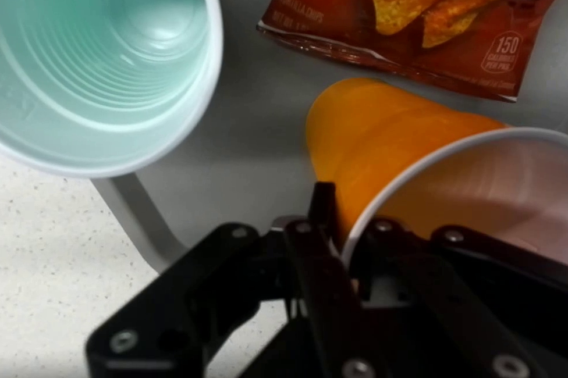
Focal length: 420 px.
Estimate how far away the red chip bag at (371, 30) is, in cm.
19.9
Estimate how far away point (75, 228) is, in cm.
29.3
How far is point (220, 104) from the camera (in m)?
0.252
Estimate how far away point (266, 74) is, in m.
0.244
